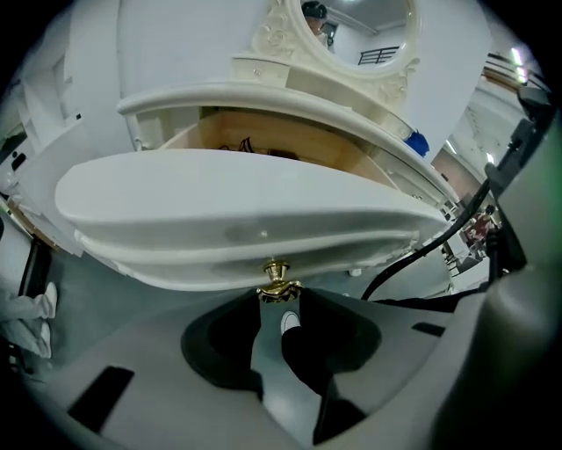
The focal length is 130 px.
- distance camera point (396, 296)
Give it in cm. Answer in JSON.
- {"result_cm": 78.5}
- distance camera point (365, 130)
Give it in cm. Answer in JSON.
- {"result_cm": 16.8}
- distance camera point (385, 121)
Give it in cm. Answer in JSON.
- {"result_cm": 35.2}
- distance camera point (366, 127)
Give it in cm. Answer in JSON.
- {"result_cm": 16.4}
